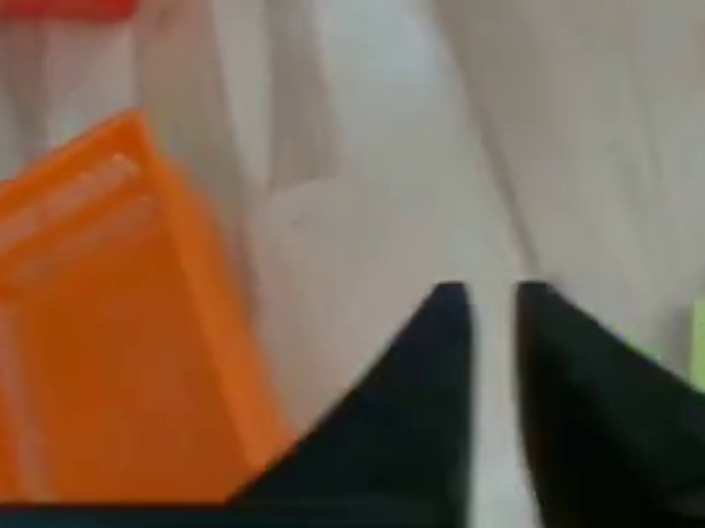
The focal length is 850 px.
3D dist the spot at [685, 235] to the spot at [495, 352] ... 0.076 metres
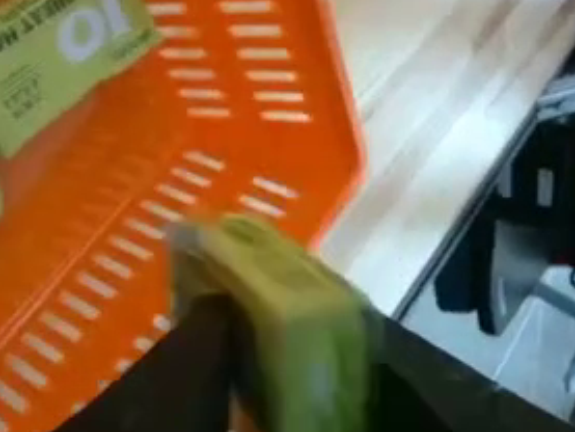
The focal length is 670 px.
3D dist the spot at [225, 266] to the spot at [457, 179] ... 0.329 metres
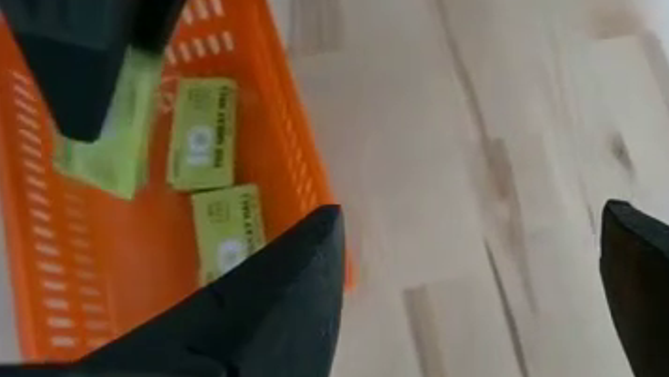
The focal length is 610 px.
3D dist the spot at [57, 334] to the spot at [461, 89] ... 0.210 metres
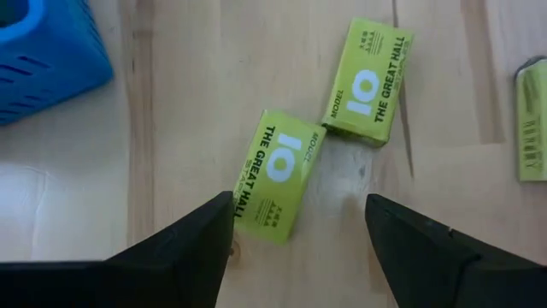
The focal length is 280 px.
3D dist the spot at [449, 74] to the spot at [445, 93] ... 0.010 metres
